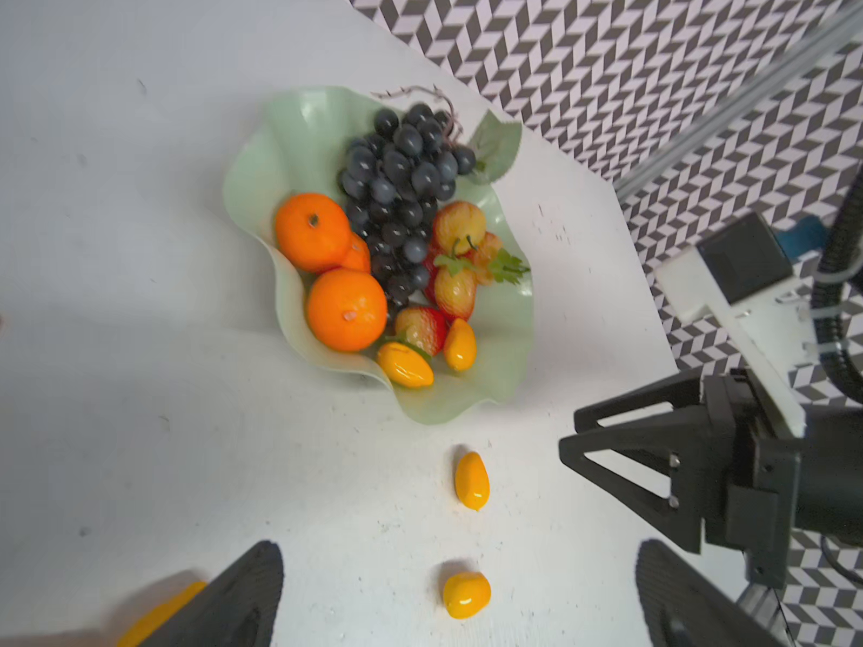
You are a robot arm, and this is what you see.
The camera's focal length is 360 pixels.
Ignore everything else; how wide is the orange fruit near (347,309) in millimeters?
44 millimetres.
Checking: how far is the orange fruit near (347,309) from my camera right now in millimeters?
194 millimetres.
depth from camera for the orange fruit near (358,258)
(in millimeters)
237 millimetres.
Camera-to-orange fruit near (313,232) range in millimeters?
208 millimetres.
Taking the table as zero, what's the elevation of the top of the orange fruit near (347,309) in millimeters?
66 millimetres.
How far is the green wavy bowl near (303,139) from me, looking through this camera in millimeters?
231 millimetres.
